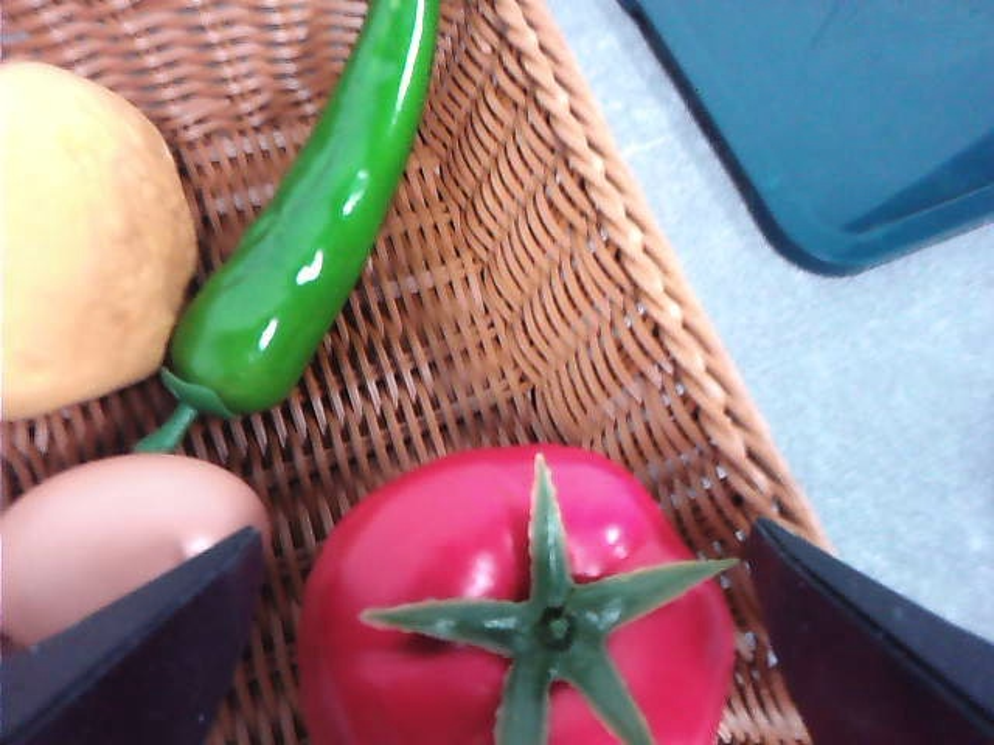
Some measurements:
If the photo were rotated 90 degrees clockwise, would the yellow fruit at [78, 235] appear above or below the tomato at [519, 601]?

above

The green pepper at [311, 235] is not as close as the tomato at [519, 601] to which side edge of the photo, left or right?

right

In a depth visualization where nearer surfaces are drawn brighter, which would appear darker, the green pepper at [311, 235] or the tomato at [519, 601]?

the green pepper

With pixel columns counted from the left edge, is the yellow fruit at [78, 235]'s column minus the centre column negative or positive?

negative

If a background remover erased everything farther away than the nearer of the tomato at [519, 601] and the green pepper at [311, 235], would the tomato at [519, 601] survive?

yes

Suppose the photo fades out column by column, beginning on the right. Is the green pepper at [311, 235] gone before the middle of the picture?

no

